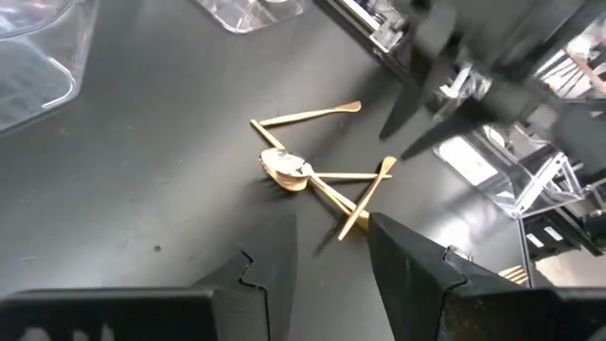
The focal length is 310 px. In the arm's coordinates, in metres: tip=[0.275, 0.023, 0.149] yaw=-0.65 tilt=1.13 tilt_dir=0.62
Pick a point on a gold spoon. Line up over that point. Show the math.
Gold spoon: at (390, 160)
Where the gripper would land: (201, 322)
Gap right in the picture ~ 0.221 m
Gap up in the picture ~ 0.246 m
Picture right, in the arm's axes = (cos(yaw), sin(yaw)) = (cos(-0.65), sin(-0.65)) = (0.796, -0.605)
Picture up, in the arm's axes = (-sin(yaw), cos(yaw)) = (0.605, 0.796)
Move = gap right * picture right + gap up * picture up = 0.221 * (0.796, -0.605) + 0.246 * (0.605, 0.796) = (0.325, 0.062) m
New position = tip + move = (0.275, 0.023) + (0.325, 0.062) = (0.600, 0.085) m
Length of the move = sqrt(0.325**2 + 0.062**2) = 0.331 m
Already lined up (within 0.02 m)? 0.331 >= 0.02, so no
